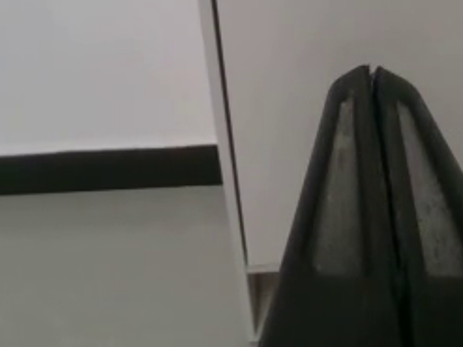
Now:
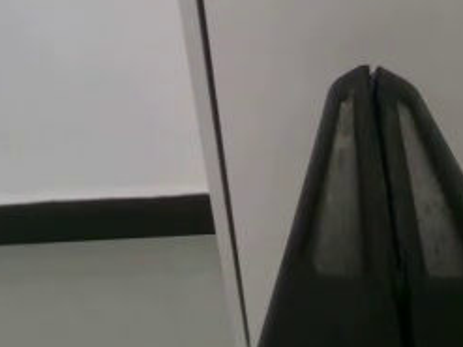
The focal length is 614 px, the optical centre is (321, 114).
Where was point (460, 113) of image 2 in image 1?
[423, 31]
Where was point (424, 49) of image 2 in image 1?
out of view
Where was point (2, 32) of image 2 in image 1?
out of view
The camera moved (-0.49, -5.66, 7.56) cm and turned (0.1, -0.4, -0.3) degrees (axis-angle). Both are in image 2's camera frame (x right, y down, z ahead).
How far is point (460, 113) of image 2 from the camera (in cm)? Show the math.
Match in image 1: (423, 31)
Lens distortion: small
With the camera's turn undone = (423, 31) rotated by (-0.1, 0.4, 0.3) degrees = (428, 33)
Parallax in y = 33 - 113 = -80 px
Pixels from centre = 33 - 114 = -81 px
Depth = (focal length * move down - pixels from centre * move ahead) / parallax = (614 * (-5.66) - (-81) * 7.56) / (-80) = (-3475.24 - (-612.36)) / (-80) = -2862.88 / (-80) = 35.8 cm
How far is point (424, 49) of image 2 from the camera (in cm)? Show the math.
Match in image 1: out of view, so can't triangulate
Depth ~ 32.3 cm
